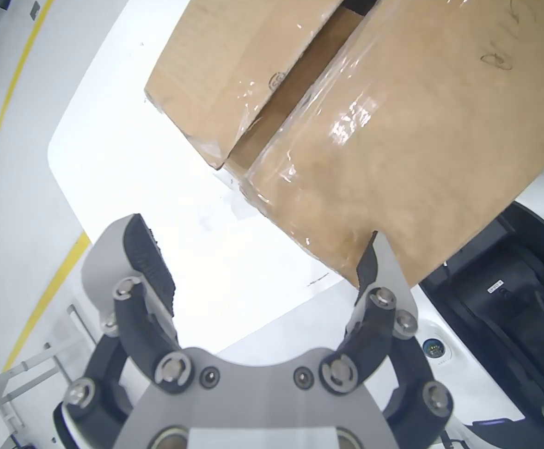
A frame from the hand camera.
[request] Find the depth of the small round stamp at <275, 81>.
[reply] ~4.8 in.
[request] Are the camera and the spot at pixel <216, 298> separated by more than 20 in? Write 1 for yes and 0 for no.
[reply] 0
[request] Please tell me whether the spot at pixel <301, 171> or the spot at pixel <75, 18> is farther from the camera.
[reply] The spot at pixel <75, 18>.
[request] From where this photo was taken, how far away is the box at <388, 159>?
[reply] ~4.9 in.
[request] is the spot at pixel <154, 377> behind the spot at pixel <347, 181> depth-wise
Write 1 for yes and 0 for no.
[reply] 0
[request] Now determine: the spot at pixel <404, 232> or the spot at pixel <33, 383>, which is farther from the camera?
[reply] The spot at pixel <33, 383>.
[request] Please compute the straight-line distance between the small round stamp at <275, 81> and the box at <388, 159>.
[reply] ~3.0 in.
